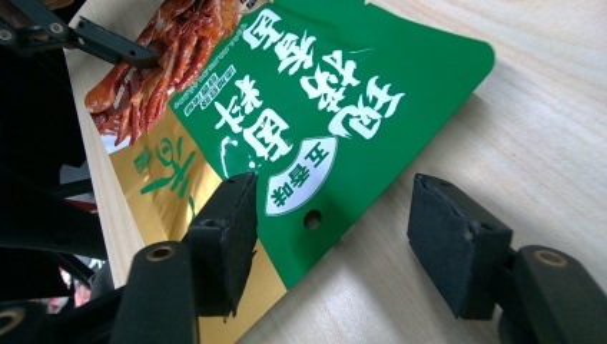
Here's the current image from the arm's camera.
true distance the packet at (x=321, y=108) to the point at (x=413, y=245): 2.6 inches
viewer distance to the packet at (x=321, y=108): 5.2 inches
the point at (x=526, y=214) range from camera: 3.8 inches
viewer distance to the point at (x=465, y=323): 3.8 inches
